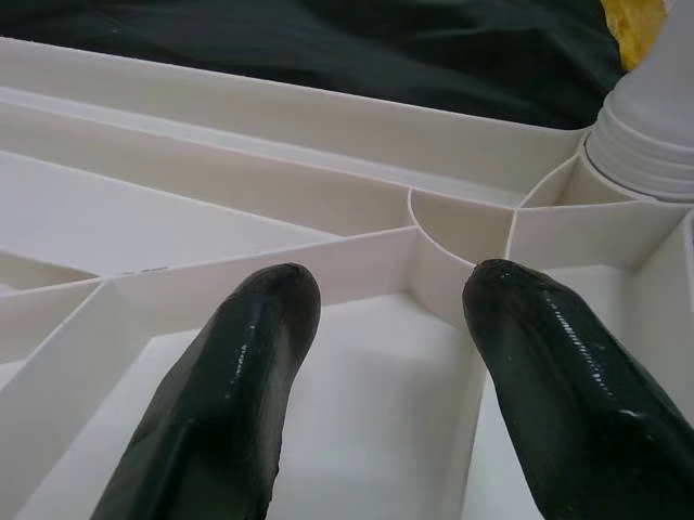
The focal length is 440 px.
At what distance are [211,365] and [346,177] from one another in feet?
0.404

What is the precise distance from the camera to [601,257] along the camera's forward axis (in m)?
0.166

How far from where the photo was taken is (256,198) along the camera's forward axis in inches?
7.75

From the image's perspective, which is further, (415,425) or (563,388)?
(415,425)

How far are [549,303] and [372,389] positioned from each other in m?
0.078

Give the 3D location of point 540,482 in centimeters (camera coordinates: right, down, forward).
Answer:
(2.9, 3.5, 6.8)

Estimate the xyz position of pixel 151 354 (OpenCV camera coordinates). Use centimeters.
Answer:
(-6.9, 3.3, 15.2)

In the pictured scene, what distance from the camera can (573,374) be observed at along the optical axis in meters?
0.061

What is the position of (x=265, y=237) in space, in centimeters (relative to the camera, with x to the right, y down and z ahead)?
(-3.8, -0.9, 19.5)

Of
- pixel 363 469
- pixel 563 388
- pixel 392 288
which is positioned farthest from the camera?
pixel 392 288

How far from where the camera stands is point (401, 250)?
158 mm

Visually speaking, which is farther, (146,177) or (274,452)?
(146,177)

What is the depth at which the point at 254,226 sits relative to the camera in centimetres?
20.0

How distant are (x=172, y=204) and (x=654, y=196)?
200mm

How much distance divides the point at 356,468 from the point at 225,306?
0.070 m

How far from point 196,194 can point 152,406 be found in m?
0.163

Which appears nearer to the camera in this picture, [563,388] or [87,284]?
[563,388]

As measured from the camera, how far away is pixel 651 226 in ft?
0.515

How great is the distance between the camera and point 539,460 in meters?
0.068

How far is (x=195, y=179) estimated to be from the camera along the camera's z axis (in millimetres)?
204

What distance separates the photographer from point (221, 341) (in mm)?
65

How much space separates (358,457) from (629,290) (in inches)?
4.55

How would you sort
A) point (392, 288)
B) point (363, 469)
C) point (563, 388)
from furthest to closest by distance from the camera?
point (392, 288)
point (363, 469)
point (563, 388)
